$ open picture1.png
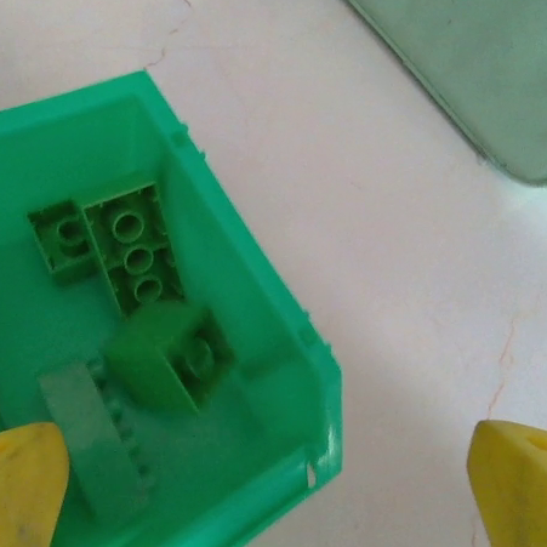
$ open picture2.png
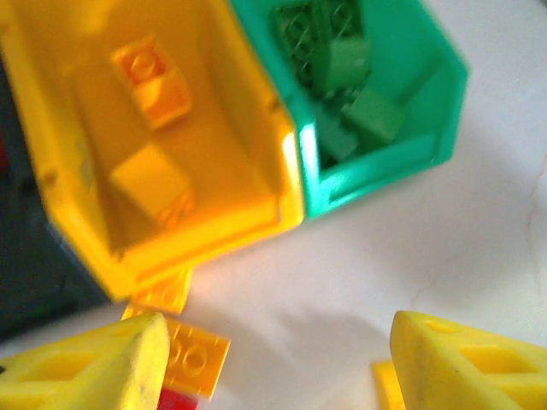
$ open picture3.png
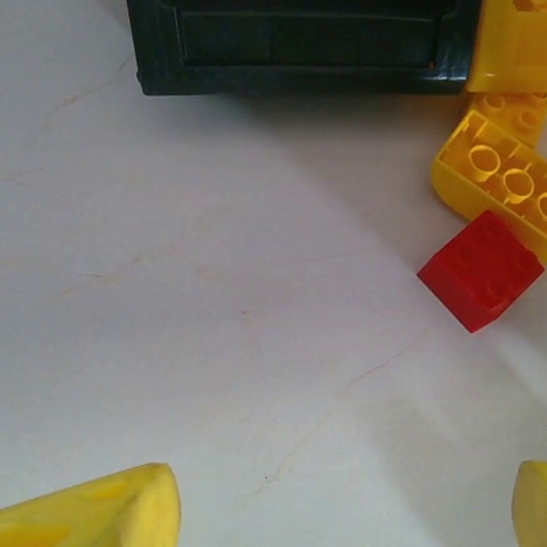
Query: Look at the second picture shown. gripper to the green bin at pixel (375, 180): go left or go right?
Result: From what I can see, right.
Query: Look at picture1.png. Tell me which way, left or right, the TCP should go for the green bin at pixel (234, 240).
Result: My answer: left.
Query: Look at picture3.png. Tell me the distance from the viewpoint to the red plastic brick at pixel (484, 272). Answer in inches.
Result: Roughly 7.3 inches.
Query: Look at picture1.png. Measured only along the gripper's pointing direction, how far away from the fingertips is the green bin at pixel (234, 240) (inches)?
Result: Roughly 3.6 inches.
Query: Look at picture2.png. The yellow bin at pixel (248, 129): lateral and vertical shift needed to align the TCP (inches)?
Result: Needs 0.8 inches left and 0.8 inches up to point at the yellow bin at pixel (248, 129).
